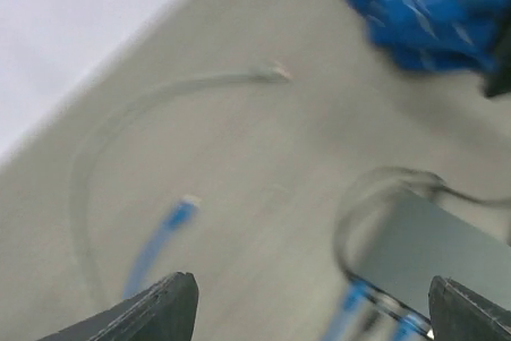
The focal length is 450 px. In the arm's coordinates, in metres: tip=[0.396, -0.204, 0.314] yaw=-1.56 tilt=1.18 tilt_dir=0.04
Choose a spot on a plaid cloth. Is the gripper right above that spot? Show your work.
Plaid cloth: at (432, 8)
Spot straight below the gripper: (339, 338)
Gap right in the image: about 0.107 m
Gap up in the image: about 0.338 m
Image right, in the arm's axes = (cos(yaw), sin(yaw)) = (cos(-1.56), sin(-1.56)) = (0.011, -1.000)
Image up, in the arm's axes = (-sin(yaw), cos(yaw)) = (1.000, 0.011)
Move = gap right * image right + gap up * image up = 0.107 * (0.011, -1.000) + 0.338 * (1.000, 0.011) = (0.339, -0.103) m
Target = tip + move = (0.396, -0.204) + (0.339, -0.103) = (0.735, -0.307) m
Distance to move = sqrt(0.339^2 + (-0.103)^2) = 0.354 m
Lined up (within 0.02 m)? 0.354 >= 0.02, so no
